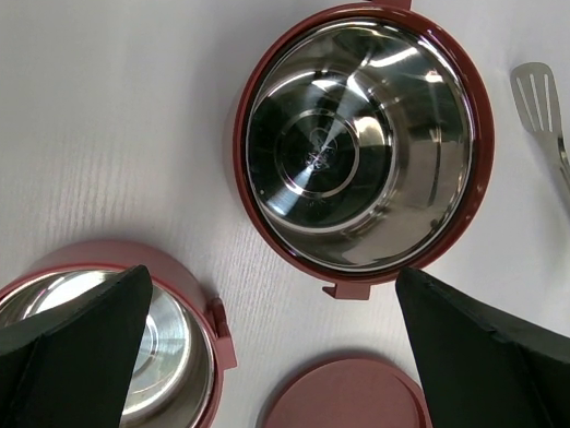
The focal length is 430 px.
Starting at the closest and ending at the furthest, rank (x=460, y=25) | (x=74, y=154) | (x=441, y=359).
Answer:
(x=441, y=359) → (x=74, y=154) → (x=460, y=25)

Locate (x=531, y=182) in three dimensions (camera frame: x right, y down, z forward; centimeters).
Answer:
(20.8, -2.6, 35.8)

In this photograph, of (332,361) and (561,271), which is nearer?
(332,361)

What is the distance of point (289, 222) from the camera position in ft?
0.983

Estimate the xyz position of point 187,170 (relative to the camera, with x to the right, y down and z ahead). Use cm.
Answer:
(-6.7, -2.9, 29.1)

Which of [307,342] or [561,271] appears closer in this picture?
[307,342]

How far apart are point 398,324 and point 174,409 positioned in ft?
0.602

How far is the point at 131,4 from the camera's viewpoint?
27.0 centimetres

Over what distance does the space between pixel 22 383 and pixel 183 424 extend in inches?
8.73

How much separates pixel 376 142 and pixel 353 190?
3.6 centimetres

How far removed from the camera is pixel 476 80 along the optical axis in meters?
0.220

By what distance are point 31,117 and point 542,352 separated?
292mm

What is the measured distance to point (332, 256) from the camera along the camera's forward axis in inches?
10.05

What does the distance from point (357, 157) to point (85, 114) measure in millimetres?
182

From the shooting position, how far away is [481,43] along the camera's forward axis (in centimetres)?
33.0

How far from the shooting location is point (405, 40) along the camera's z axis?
0.733 feet

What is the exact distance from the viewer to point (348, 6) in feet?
0.676

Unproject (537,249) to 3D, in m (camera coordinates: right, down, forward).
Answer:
(0.220, 0.031, 0.369)

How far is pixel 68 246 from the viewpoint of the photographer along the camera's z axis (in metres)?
0.275

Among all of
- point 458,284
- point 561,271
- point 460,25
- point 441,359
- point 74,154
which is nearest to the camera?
point 441,359

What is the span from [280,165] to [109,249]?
4.88 inches

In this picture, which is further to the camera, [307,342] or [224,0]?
[307,342]

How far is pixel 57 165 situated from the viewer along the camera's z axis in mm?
271
